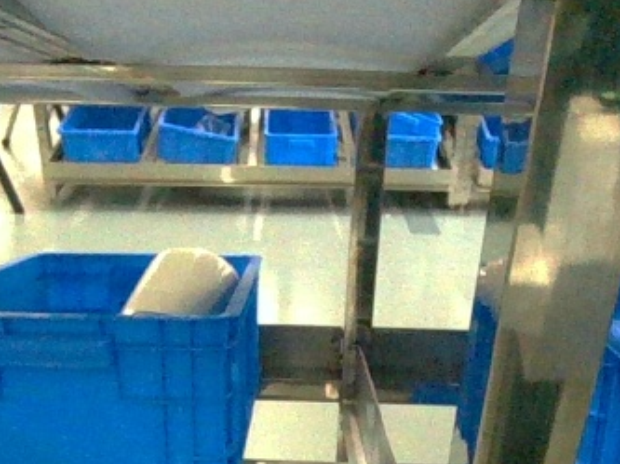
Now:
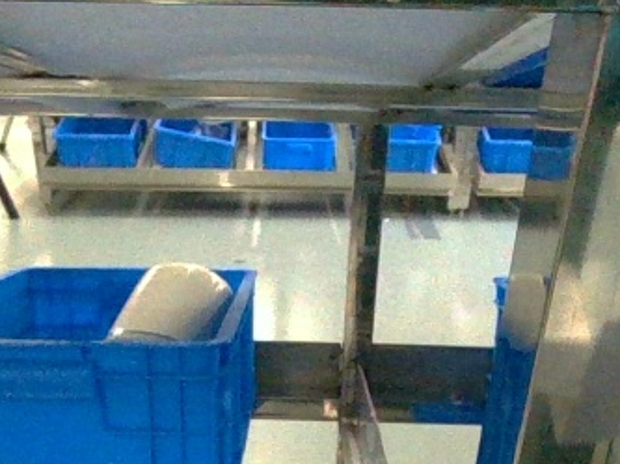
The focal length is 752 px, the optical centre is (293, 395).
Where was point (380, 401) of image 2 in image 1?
[380, 382]
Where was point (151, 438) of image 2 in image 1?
[163, 407]
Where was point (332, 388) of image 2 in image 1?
[333, 370]
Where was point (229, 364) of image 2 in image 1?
[237, 338]
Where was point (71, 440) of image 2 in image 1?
[88, 409]
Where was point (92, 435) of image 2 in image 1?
[108, 403]
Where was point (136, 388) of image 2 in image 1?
[150, 359]
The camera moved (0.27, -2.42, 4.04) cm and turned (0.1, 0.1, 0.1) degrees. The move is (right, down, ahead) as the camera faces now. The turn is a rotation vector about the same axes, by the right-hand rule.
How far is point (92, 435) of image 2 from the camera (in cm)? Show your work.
Match in image 1: (108, 403)
Lens distortion: small
Corrected for the turn = (108, 403) rotated by (-0.1, -0.1, -0.1) degrees = (107, 405)
Parallax in y = 405 - 435 = -30 px
Pixels from centre = 405 - 395 = 10 px
Depth = (focal length × move down - pixels from centre × move ahead) / parallax = (752 × (-2.42) - 10 × 4.04) / (-30) = (-1819.84 - 40.4) / (-30) = -1860.24 / (-30) = 62.0 cm
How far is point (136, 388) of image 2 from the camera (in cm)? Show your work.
Match in image 1: (150, 359)
Lens distortion: small
Corrected for the turn = (150, 359) rotated by (-0.1, -0.1, -0.1) degrees = (149, 361)
Parallax in y = 361 - 388 = -27 px
Pixels from centre = 361 - 395 = -34 px
Depth = (focal length × move down - pixels from centre × move ahead) / parallax = (752 × (-2.42) - (-34) × 4.04) / (-27) = (-1819.84 - (-137.36)) / (-27) = -1682.48 / (-27) = 62.3 cm
